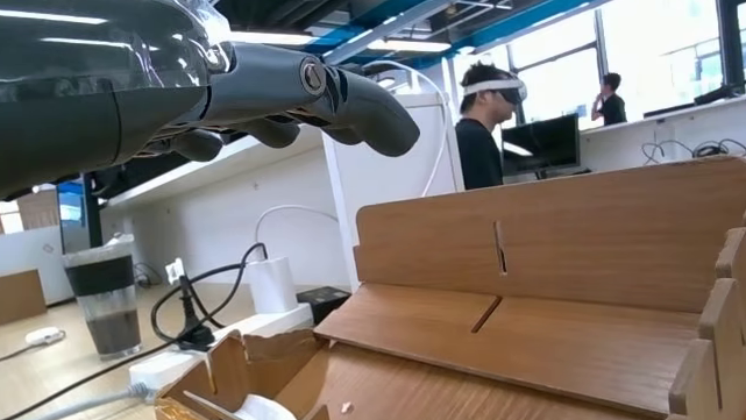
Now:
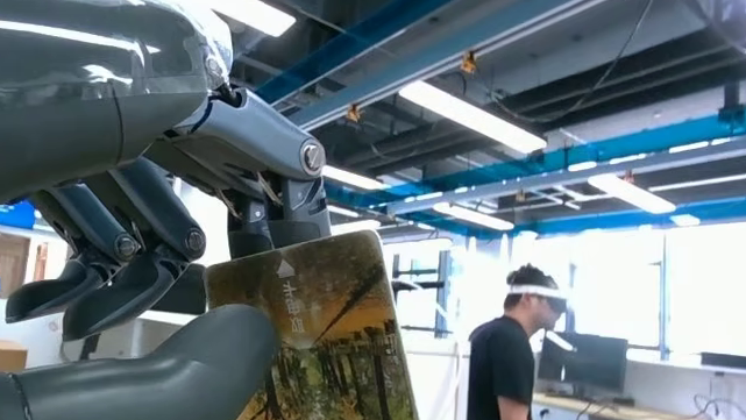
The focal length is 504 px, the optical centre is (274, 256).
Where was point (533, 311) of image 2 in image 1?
[489, 106]
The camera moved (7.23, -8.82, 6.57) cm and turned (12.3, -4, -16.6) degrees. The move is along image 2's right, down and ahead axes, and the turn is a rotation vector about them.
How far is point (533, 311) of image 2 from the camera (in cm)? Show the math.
Match in image 1: (489, 106)
Lens distortion: small
With the camera's turn undone = (489, 106) rotated by (-12.3, 4, 16.6) degrees = (544, 286)
Shift in y = 286 − 311 = -25 px
Pixels from centre = 286 − 256 = 30 px
Depth = (focal length × move down − pixels from centre × move ahead) ÷ shift = (504 × (-8.82) − 30 × 6.57) ÷ (-25) = (-4445.28 − 197.1) ÷ (-25) = -4642.38 ÷ (-25) = 185.7 cm
